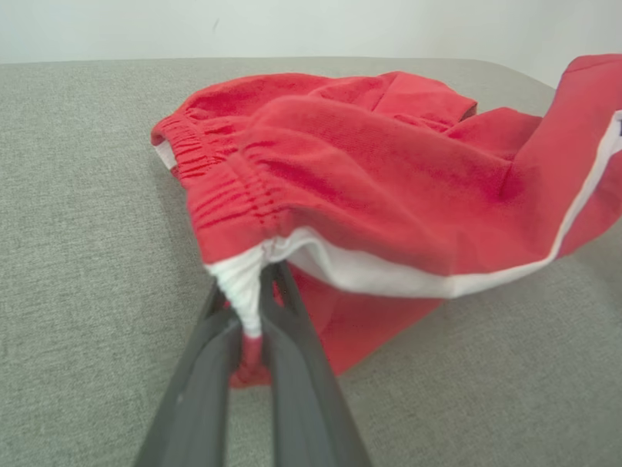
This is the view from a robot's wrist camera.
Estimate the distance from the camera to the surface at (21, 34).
42.2 centimetres

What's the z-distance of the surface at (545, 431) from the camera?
19.2 centimetres

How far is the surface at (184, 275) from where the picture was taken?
17.4 centimetres

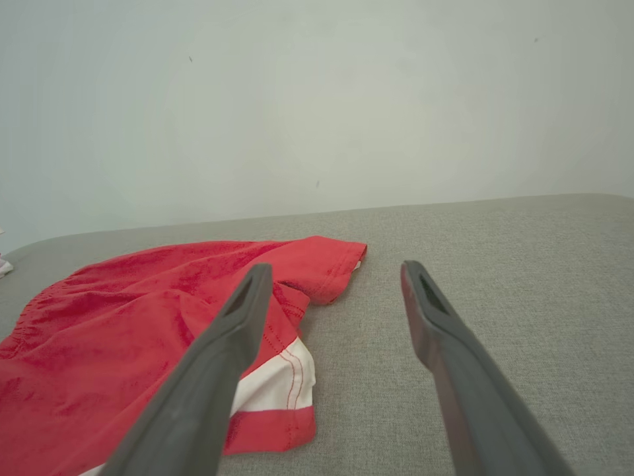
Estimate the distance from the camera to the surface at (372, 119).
57.8 centimetres

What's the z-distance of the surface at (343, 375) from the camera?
21.6 centimetres

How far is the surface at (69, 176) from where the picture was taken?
76.0 centimetres

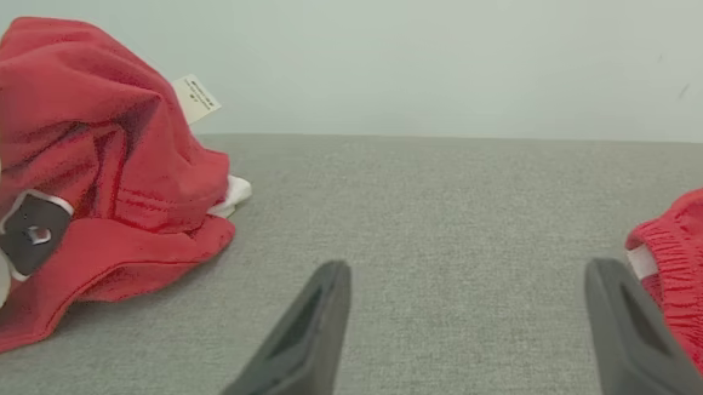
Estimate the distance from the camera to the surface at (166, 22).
65.1 centimetres

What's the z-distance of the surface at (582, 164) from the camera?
41.4 centimetres

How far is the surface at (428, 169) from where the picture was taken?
41.8 centimetres

